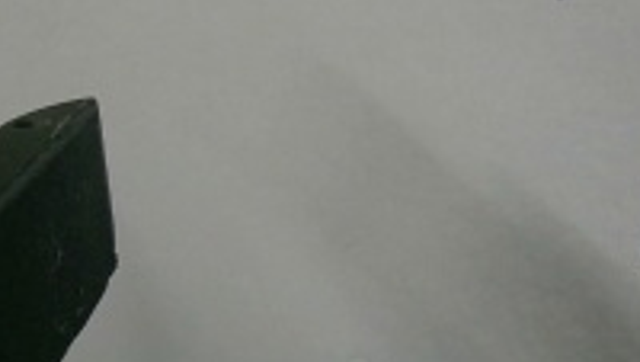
Can you tell how much farther the camera is from the point at column 280, row 46 than from the point at column 398, row 267? 27 millimetres.
Estimate the distance from the camera to the point at column 318, row 200. 148 millimetres.
What's farther from the viewpoint: the point at column 500, row 350 or the point at column 30, row 136? The point at column 500, row 350.
Less than 300 millimetres from the camera: is that where the point at column 168, row 273 is? (yes/no) Yes.
distance from the point at column 168, row 273 to the point at column 398, row 267? 50 millimetres.
What's the spatial distance between the point at column 500, row 350 and the point at column 280, row 46? 85 millimetres.
